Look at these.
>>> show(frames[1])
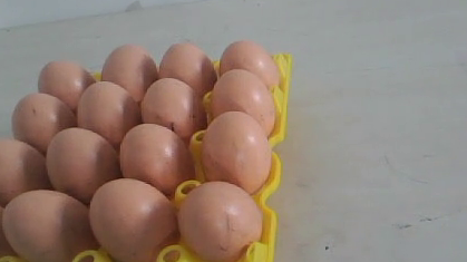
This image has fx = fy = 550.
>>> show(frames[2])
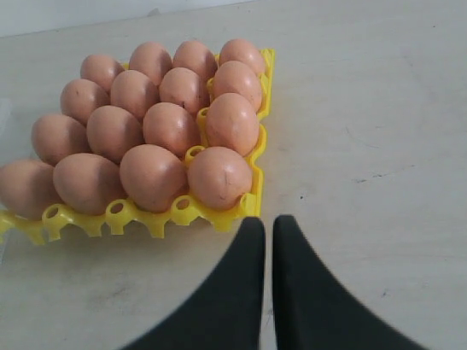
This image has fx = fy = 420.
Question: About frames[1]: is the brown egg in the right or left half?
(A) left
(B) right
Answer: A

